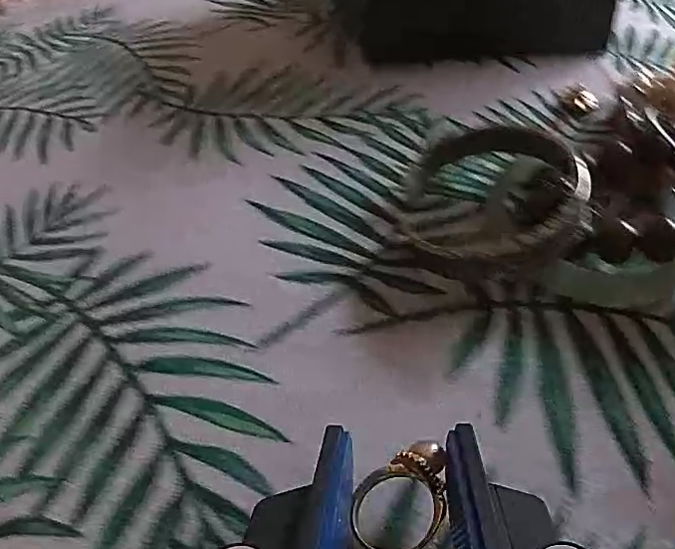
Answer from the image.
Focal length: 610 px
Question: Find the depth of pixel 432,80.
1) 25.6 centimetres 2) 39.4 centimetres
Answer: 1

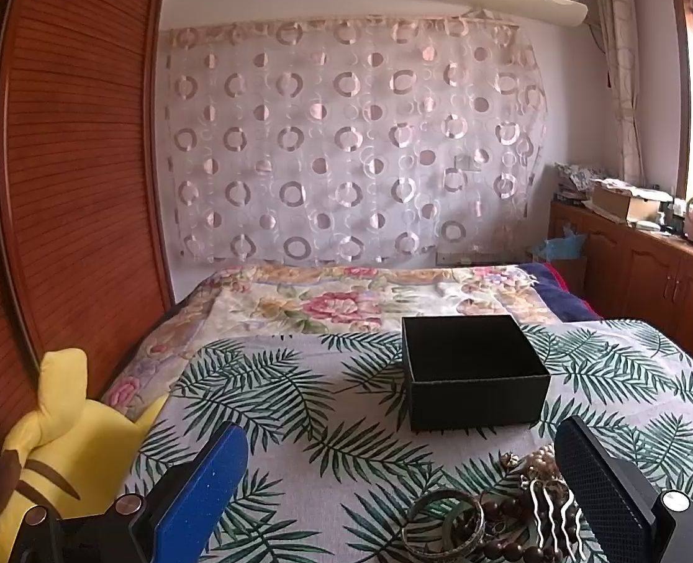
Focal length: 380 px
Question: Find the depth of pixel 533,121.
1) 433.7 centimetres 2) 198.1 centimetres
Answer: 2

